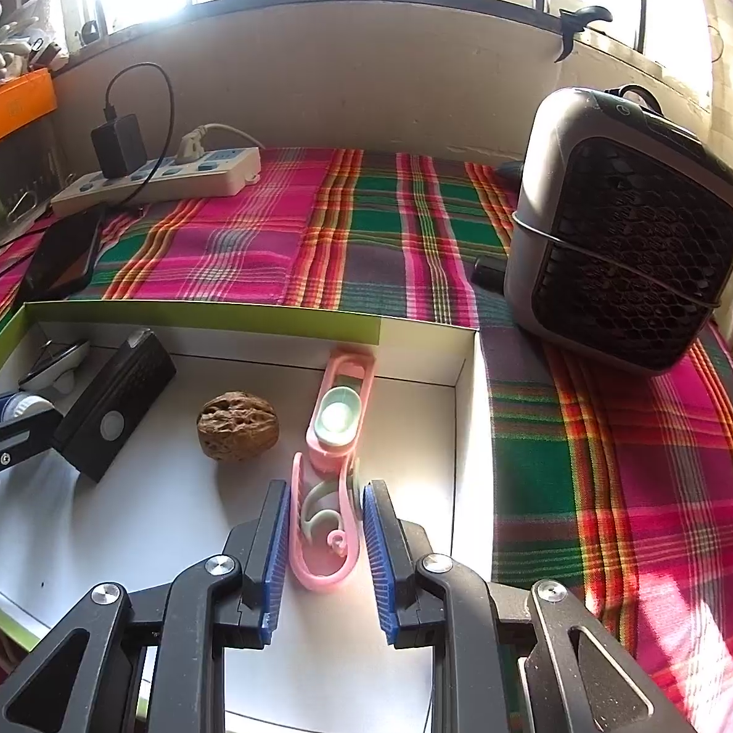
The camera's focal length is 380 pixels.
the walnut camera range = 12.6 centimeters
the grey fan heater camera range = 10.8 centimeters
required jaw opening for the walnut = 2.9 centimeters
